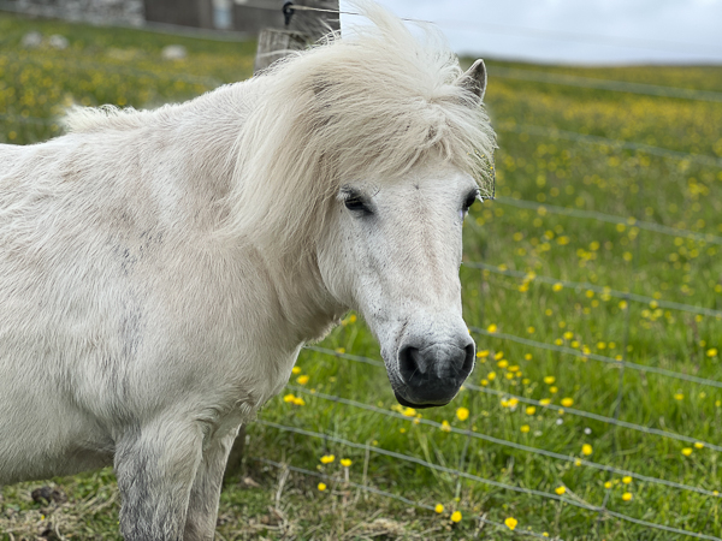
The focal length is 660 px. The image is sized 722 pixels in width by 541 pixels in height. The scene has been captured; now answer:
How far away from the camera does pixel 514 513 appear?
265 cm

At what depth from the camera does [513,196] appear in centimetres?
633

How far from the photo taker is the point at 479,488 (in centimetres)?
273

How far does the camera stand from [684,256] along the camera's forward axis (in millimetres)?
5152

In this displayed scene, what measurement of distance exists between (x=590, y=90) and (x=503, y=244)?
1311cm

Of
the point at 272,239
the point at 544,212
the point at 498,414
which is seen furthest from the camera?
the point at 544,212

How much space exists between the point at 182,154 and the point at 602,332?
2785 mm

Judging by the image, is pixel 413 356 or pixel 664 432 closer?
pixel 413 356

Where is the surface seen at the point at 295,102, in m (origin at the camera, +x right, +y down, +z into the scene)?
(-0.17, -0.42, 1.67)

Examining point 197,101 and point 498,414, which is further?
point 498,414

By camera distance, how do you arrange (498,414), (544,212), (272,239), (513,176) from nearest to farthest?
(272,239) < (498,414) < (544,212) < (513,176)

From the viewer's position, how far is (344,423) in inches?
117

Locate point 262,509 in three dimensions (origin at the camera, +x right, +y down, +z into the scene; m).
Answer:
(-0.40, 0.97, 2.70)

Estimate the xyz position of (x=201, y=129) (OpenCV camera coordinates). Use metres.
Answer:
(-0.46, -0.41, 1.91)

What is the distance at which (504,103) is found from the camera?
11.1 metres

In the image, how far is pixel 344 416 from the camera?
3.05 metres

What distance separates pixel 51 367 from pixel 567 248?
169 inches

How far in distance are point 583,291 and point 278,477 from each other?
247cm

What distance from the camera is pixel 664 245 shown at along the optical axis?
17.6ft

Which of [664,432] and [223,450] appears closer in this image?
[223,450]

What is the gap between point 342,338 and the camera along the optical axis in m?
3.67

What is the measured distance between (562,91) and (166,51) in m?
9.45

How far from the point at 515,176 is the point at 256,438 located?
470 cm
